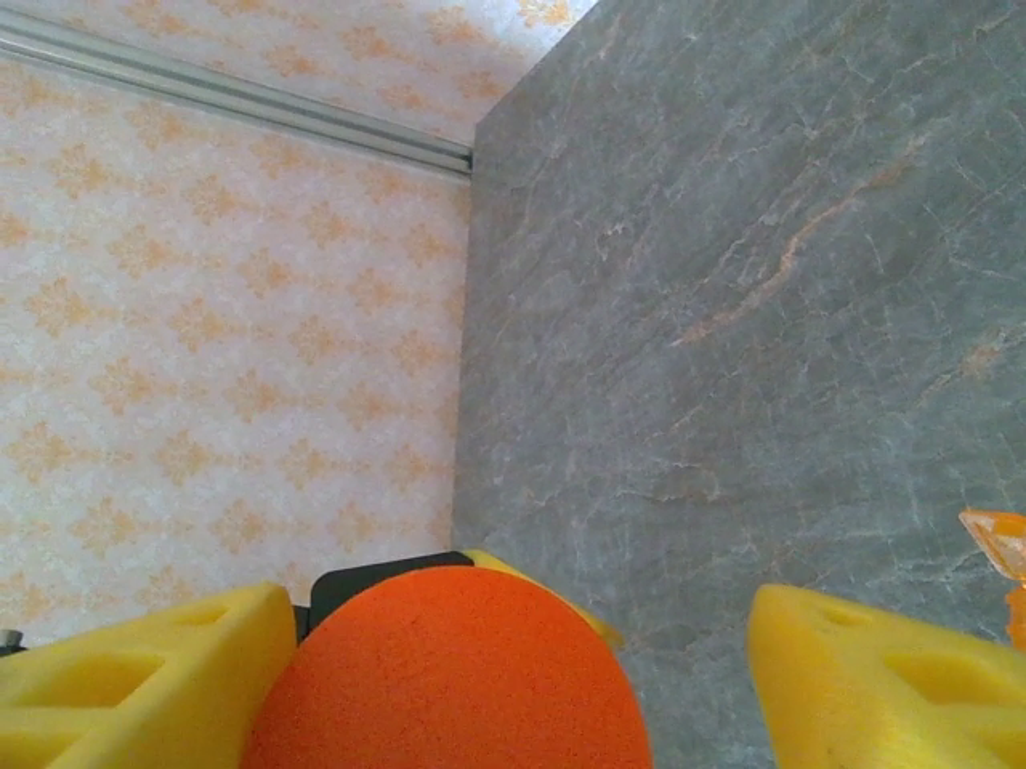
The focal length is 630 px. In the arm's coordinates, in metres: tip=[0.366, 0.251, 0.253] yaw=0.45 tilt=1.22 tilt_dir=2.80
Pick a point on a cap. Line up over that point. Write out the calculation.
Cap: pixel (457, 681)
Going straight down, the gripper lands at: (522, 614)
Offset right in the image: about 0.004 m
Offset up in the image: about -0.008 m
Image right, in the arm's axes = (cos(yaw), sin(yaw)) = (cos(0.45), sin(0.45)) = (0.900, 0.435)
Image up, in the arm's axes = (-sin(yaw), cos(yaw)) = (-0.435, 0.900)
Move = offset right * image right + offset up * image up = 0.004 * (0.900, 0.435) + (-0.008) * (-0.435, 0.900) = (0.007, -0.005) m
Goal = tip + move = (0.366, 0.251) + (0.007, -0.005) = (0.373, 0.246) m
Distance to move = sqrt(0.007^2 + (-0.005)^2) = 0.009 m
Already lined up (within 0.02 m)? 0.009 < 0.02, so yes
